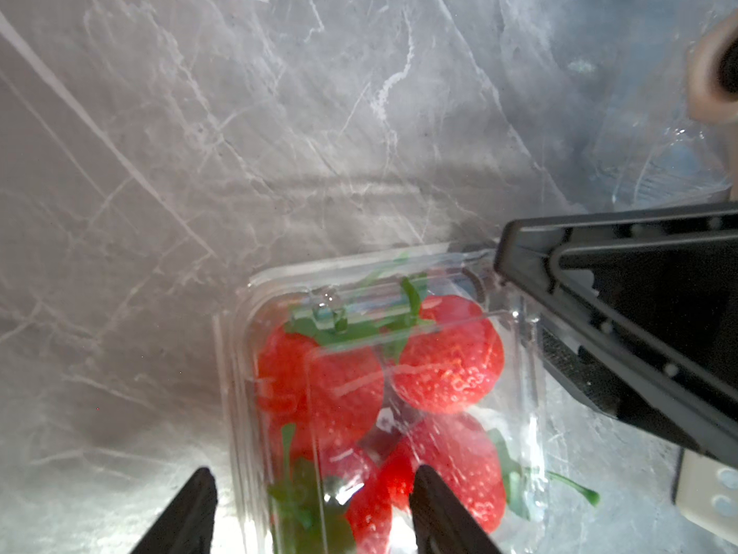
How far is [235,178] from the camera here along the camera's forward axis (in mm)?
116

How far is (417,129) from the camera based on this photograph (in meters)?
0.151

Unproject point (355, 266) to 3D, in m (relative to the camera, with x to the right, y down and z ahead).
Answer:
(-0.006, -0.004, 0.138)

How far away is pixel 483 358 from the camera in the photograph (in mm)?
119

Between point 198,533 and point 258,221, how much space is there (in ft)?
0.283

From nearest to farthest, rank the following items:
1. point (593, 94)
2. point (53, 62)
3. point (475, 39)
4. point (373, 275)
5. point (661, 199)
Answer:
point (53, 62) < point (373, 275) < point (475, 39) < point (593, 94) < point (661, 199)

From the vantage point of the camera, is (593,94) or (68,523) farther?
(593,94)

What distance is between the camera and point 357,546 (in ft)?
0.299

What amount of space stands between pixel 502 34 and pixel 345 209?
0.111m

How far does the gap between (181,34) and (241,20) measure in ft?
0.069

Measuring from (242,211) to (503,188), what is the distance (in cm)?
12.1

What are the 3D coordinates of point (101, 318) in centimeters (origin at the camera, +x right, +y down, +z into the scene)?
(-8.1, 1.2, 9.6)

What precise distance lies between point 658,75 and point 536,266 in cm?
19.1

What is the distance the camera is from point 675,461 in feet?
0.819

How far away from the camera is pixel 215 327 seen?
0.113m

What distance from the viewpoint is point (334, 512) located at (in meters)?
0.091

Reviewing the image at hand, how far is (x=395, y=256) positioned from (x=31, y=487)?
0.139m

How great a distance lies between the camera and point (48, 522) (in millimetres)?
90

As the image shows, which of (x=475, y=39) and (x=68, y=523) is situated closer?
(x=68, y=523)

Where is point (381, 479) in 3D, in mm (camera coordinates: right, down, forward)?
(3, 52, 97)

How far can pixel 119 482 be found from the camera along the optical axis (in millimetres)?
99

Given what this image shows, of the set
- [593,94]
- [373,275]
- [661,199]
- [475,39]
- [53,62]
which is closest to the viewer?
[53,62]
